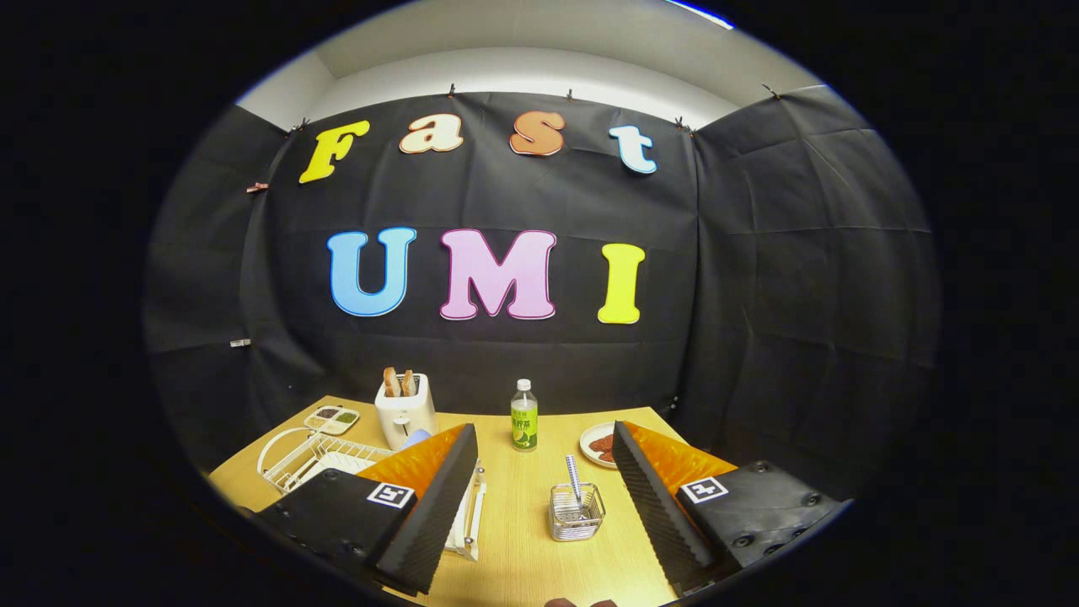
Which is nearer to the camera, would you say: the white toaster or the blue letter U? the white toaster
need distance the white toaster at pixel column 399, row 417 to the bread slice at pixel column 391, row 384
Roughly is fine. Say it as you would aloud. four inches
